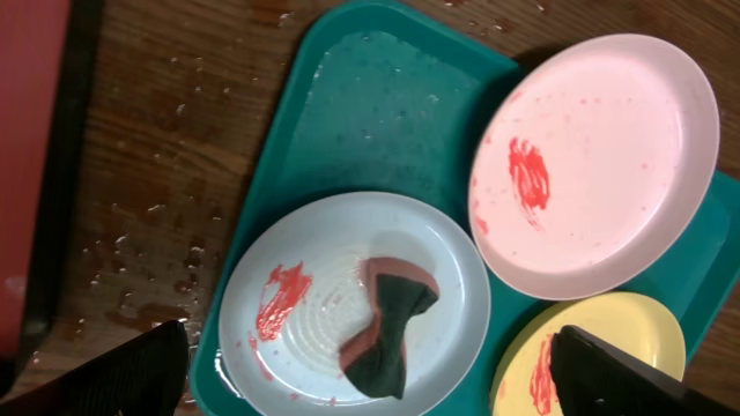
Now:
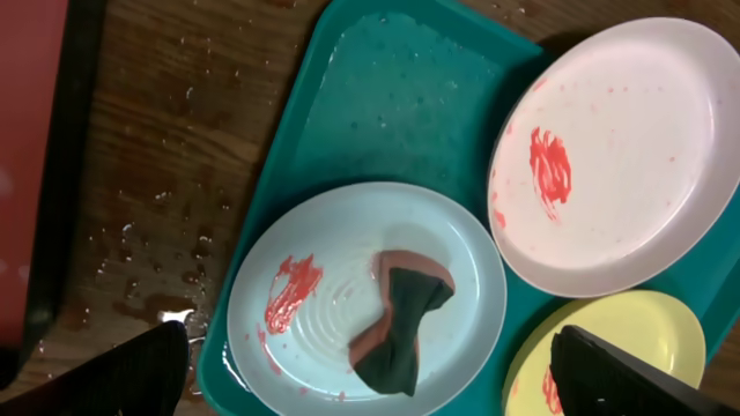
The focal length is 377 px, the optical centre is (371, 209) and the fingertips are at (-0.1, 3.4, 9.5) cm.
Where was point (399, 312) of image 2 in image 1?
[386, 318]
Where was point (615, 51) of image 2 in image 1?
[587, 64]
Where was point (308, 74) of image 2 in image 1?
[294, 90]
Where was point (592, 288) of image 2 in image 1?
[574, 290]
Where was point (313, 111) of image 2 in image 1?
[300, 125]
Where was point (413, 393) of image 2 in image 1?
[402, 397]
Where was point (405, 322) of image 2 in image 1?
[392, 327]
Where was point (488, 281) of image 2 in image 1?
[472, 286]
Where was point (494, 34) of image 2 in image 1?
[471, 49]
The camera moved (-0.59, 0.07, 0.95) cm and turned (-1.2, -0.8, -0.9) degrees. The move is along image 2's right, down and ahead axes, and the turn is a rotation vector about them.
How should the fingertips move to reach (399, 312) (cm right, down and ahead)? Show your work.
Match in image 1: (386, 318)
Lens distortion: small
Without the rotation = (386, 318) rotated by (1.2, 0.8, 0.9) degrees = (390, 310)
Parallax in x = 390 - 399 = -9 px, too small to triangulate
Depth by eye: about 24.2 cm
Right of the camera = (x - centre x) * depth / focal length = (399 - 371) * 24.2 / 377 = 1.8 cm
Down from the camera = (y - centre y) * depth / focal length = (312 - 209) * 24.2 / 377 = 6.6 cm
Offset = (right, down, depth) - fingertips = (1.8, 6.6, 24.2) - (-0.1, 3.4, 9.5) = (1.9, 3.2, 14.7) cm
Would closing now pinch that exact spot? no
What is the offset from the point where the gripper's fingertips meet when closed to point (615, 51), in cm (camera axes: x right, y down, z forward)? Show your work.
Match in image 1: (587, 64)
Lens distortion: small, but there's too little parallax to triangulate reliably
Depth by eye: about 22.1 cm
Right of the camera: about 14.5 cm
Down from the camera: about -9.4 cm
Offset = (right, down, depth) - fingertips = (14.5, -9.4, 22.1) - (-0.1, 3.4, 9.5) = (14.6, -12.8, 12.6) cm
Would closing now pinch that exact spot? no
